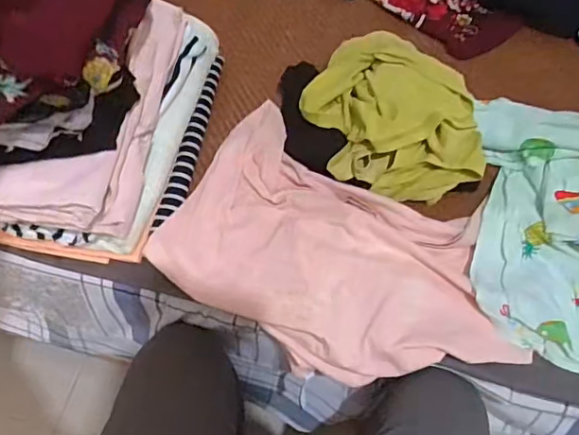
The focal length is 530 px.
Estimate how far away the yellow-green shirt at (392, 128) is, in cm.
70.1
